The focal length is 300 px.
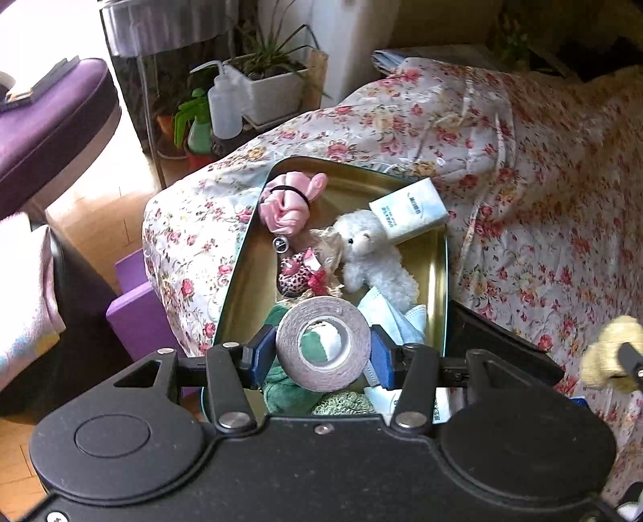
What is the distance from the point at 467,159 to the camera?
32.4 centimetres

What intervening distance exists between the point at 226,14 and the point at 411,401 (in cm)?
74.5

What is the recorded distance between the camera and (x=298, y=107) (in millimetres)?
534

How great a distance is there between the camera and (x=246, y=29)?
573mm

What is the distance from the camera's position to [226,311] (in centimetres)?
25.1

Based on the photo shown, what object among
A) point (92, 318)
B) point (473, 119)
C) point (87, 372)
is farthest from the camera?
point (92, 318)

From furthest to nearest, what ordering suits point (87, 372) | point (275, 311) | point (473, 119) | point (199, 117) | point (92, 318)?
point (199, 117)
point (92, 318)
point (87, 372)
point (473, 119)
point (275, 311)

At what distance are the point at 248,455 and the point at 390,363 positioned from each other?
6.4 cm

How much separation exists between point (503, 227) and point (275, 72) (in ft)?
1.507

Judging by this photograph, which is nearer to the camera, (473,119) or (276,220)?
(276,220)

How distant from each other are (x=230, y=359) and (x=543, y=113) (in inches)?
23.53

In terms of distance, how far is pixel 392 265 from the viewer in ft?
0.945

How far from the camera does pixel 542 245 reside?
0.348 m

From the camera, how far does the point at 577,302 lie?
31.9cm

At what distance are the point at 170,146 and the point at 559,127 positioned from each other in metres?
0.980

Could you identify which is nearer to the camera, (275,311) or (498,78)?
(275,311)

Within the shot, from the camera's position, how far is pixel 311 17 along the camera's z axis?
1.337 feet

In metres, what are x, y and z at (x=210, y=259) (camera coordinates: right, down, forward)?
(-0.119, -0.001, 0.296)

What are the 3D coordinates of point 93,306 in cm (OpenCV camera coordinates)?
(-39.9, 7.8, 39.9)

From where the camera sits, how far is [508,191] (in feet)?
1.087

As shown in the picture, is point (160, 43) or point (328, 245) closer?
point (328, 245)

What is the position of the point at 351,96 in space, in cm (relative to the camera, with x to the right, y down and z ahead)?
(3.7, -23.0, 37.4)

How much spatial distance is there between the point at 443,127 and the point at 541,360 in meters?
0.294
